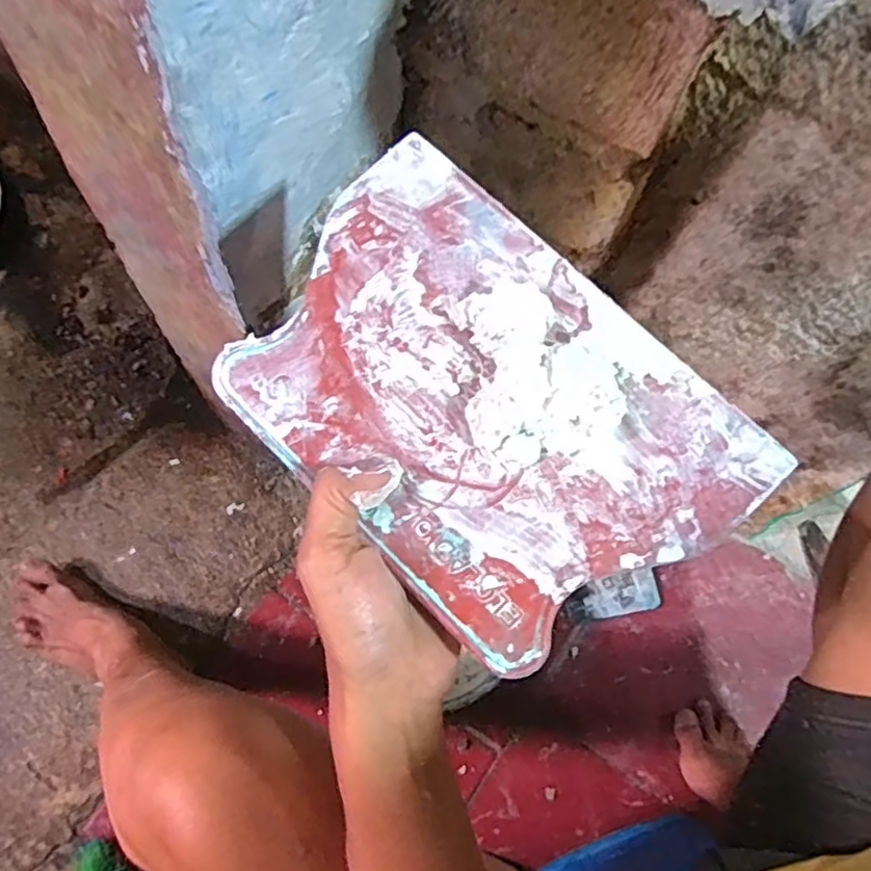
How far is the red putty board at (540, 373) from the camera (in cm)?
26.6
